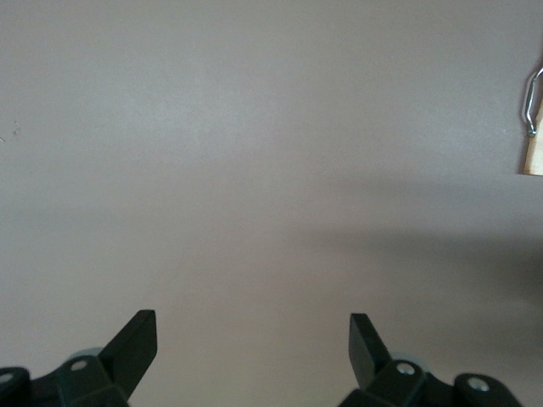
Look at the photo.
Input: Tell me the distance between the camera and the point at [440, 195]. [centimetres] Just the number.
Output: 54.3
Input: Please tell me the depth of the point at [32, 194] as seen from the camera. [centimetres] Just the number.
Output: 58.4
Input: Please report the distance between the lens and the point at [322, 366]. [centimetres] Just the number.
Output: 61.3
Input: 70 cm: is the point at [240, 180] farther than that from the camera? (Y/N)
Output: N
Input: What depth would a depth sensor at the camera report for the point at [472, 139] in centimetres? Just the number.
Output: 52.3
Input: What's the distance to the point at [109, 21] from the camera position in centimetres? Just the number.
Output: 52.1
